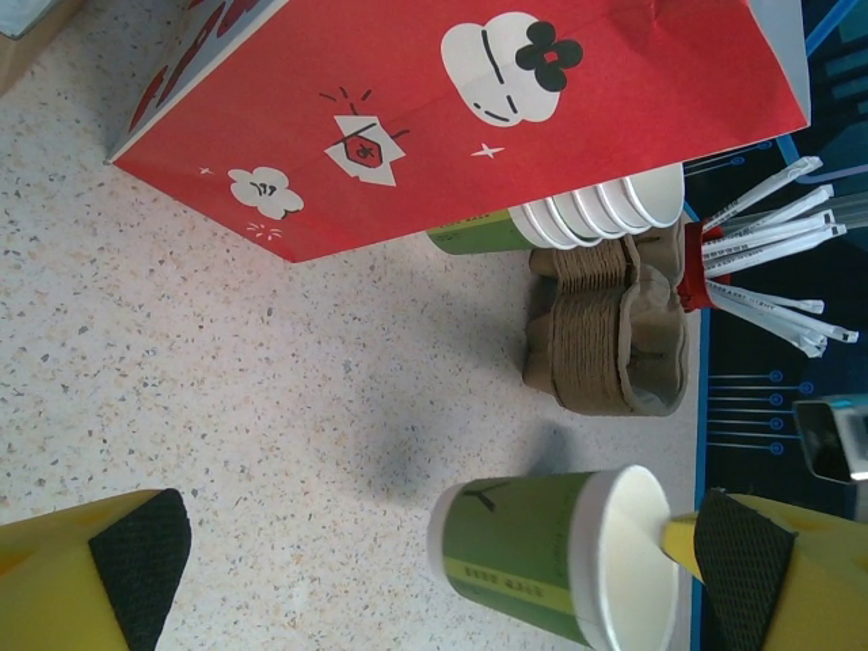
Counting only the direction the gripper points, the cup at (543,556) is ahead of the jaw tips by 96 millimetres.
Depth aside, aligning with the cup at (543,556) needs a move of 46 millimetres to the right and 126 millimetres down.
